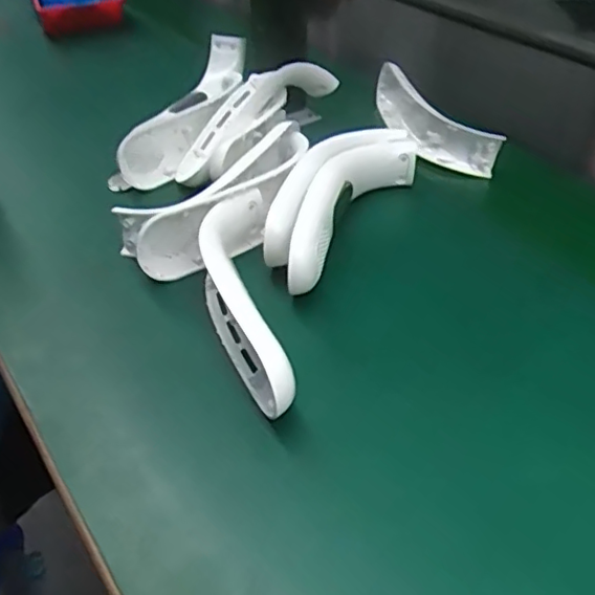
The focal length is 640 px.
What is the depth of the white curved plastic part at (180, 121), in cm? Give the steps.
Edges: (233, 36), (125, 191)
Physical size ≈ 19.4 cm
Size in pixels = sqrt((233 - 125)^2 + (191 - 36)^2) = 189 px
Distance from the camera = focal length * physical size / size in pixels = 640 * 19.4 / 189 = 65.7 cm
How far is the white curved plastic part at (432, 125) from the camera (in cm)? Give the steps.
Edges: (375, 90), (493, 168)
Physical size ≈ 14.9 cm
Size in pixels = sqrt((493 - 375)^2 + (168 - 90)^2) = 141 px
Distance from the camera = focal length * physical size / size in pixels = 640 * 14.9 / 141 = 67.6 cm
